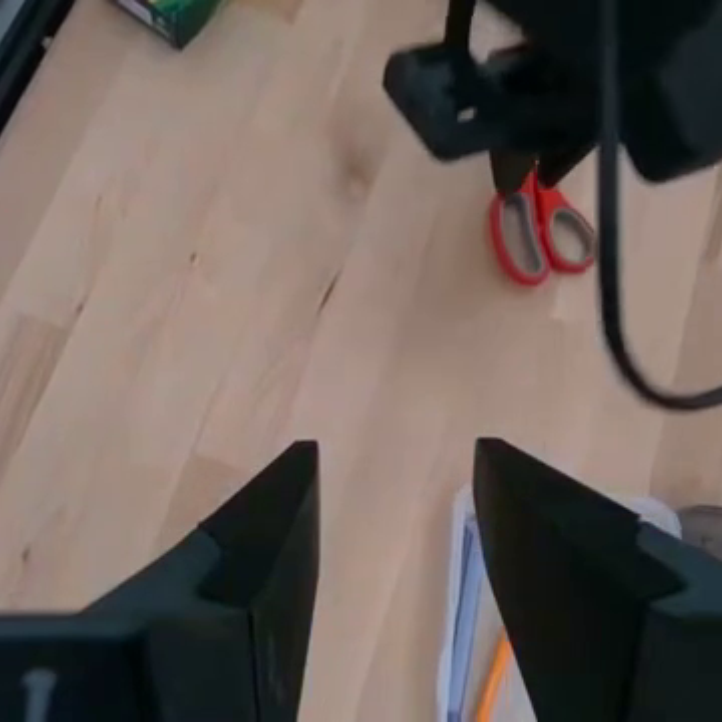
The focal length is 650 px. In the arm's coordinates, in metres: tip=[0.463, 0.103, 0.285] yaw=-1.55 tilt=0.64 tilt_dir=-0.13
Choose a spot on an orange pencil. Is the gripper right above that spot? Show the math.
Orange pencil: at (498, 670)
Going straight down, the gripper lands at: (304, 520)
Error right in the image ≈ 0.119 m
Error up in the image ≈ -0.087 m
Image right, in the arm's axes = (cos(yaw), sin(yaw)) = (cos(-1.55), sin(-1.55)) = (0.021, -1.000)
Image up, in the arm's axes = (-sin(yaw), cos(yaw)) = (1.000, 0.021)
Move = error right × image right + error up × image up = 0.119 × (0.021, -1.000) + (-0.087) × (1.000, 0.021) = (-0.085, -0.121) m
Target = tip + move = (0.463, 0.103) + (-0.085, -0.121) = (0.378, -0.018) m
Length of the move = √((-0.085)² + (-0.121)²) = 0.148 m
Lined up (within 0.02 m)? 0.148 ≥ 0.02, so no
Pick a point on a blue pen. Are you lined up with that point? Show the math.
Blue pen: at (464, 590)
Going straight down, the gripper lands at: (304, 520)
Error right in the image ≈ 0.099 m
Error up in the image ≈ -0.041 m
Image right, in the arm's axes = (cos(yaw), sin(yaw)) = (cos(-1.55), sin(-1.55)) = (0.021, -1.000)
Image up, in the arm's axes = (-sin(yaw), cos(yaw)) = (1.000, 0.021)
Move = error right × image right + error up × image up = 0.099 × (0.021, -1.000) + (-0.041) × (1.000, 0.021) = (-0.039, -0.100) m
Target = tip + move = (0.463, 0.103) + (-0.039, -0.100) = (0.424, 0.003) m
Length of the move = √((-0.039)² + (-0.100)²) = 0.107 m
Lined up (within 0.02 m)? 0.107 ≥ 0.02, so no
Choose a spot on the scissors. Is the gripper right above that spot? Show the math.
Scissors: at (536, 233)
Going straight down, the gripper lands at: (304, 520)
Error right in the image ≈ 0.157 m
Error up in the image ≈ 0.194 m
Image right, in the arm's axes = (cos(yaw), sin(yaw)) = (cos(-1.55), sin(-1.55)) = (0.021, -1.000)
Image up, in the arm's axes = (-sin(yaw), cos(yaw)) = (1.000, 0.021)
Move = error right × image right + error up × image up = 0.157 × (0.021, -1.000) + 0.194 × (1.000, 0.021) = (0.197, -0.153) m
Target = tip + move = (0.463, 0.103) + (0.197, -0.153) = (0.660, -0.050) m
Length of the move = √(0.197² + (-0.153)²) = 0.249 m
Lined up (within 0.02 m)? 0.249 ≥ 0.02, so no
